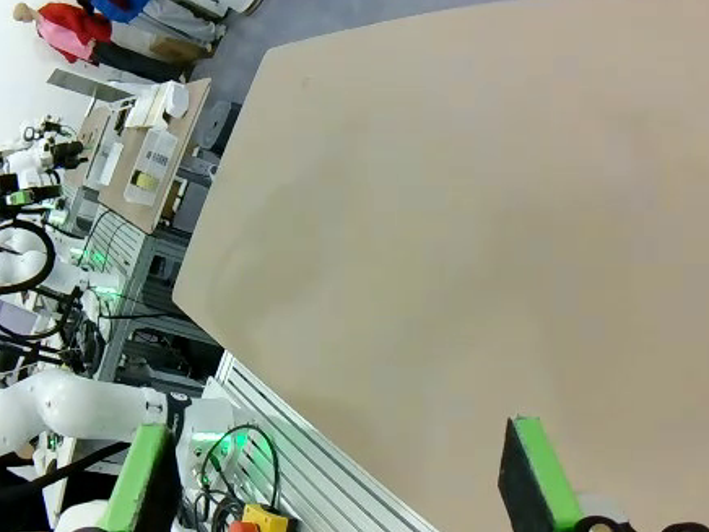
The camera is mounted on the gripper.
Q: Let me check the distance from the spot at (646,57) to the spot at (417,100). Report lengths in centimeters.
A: ~33.6 centimeters.
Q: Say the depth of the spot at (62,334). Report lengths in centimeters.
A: ~231.7 centimeters.
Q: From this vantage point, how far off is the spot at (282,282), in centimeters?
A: ~90.2 centimeters.
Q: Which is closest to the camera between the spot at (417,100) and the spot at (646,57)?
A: The spot at (646,57).
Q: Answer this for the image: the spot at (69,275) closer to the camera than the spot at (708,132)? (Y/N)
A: N.
